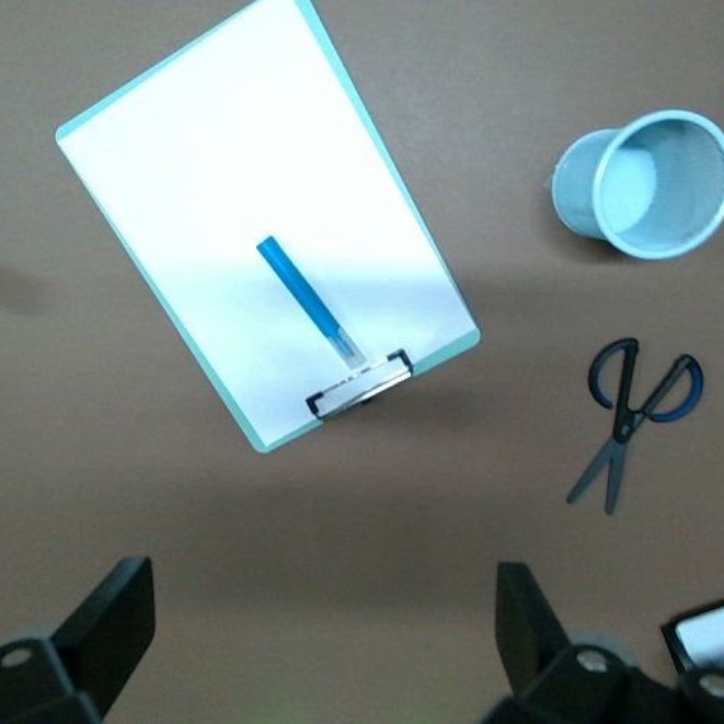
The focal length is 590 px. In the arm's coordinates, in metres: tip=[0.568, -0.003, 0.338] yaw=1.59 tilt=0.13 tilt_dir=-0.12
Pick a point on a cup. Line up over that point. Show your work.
Cup: pixel (647, 187)
Spot straight below the gripper: (359, 337)
Gap right in the image ~ 0.225 m
Gap up in the image ~ 0.119 m
Image right, in the arm's axes = (cos(yaw), sin(yaw)) = (cos(1.59), sin(1.59)) = (-0.019, 1.000)
Image up, in the arm's axes = (-sin(yaw), cos(yaw)) = (-1.000, -0.019)
Move = gap right * image right + gap up * image up = 0.225 * (-0.019, 1.000) + 0.119 * (-1.000, -0.019) = (-0.123, 0.223) m
New position = tip + move = (0.568, -0.003) + (-0.123, 0.223) = (0.445, 0.220) m
Length of the move = sqrt((-0.123)**2 + 0.223**2) = 0.255 m
Lined up before the move (within 0.02 m)? 0.255 >= 0.02, so no
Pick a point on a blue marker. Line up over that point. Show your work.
Blue marker: pixel (269, 248)
Spot straight below the gripper: (359, 337)
Gap right in the image ~ -0.070 m
Gap up in the image ~ 0.075 m
Image right, in the arm's axes = (cos(yaw), sin(yaw)) = (cos(1.59), sin(1.59)) = (-0.019, 1.000)
Image up, in the arm's axes = (-sin(yaw), cos(yaw)) = (-1.000, -0.019)
Move = gap right * image right + gap up * image up = -0.070 * (-0.019, 1.000) + 0.075 * (-1.000, -0.019) = (-0.074, -0.071) m
New position = tip + move = (0.568, -0.003) + (-0.074, -0.071) = (0.494, -0.074) m
Length of the move = sqrt((-0.074)**2 + (-0.071)**2) = 0.103 m
Lined up before the move (within 0.02 m)? 0.103 >= 0.02, so no
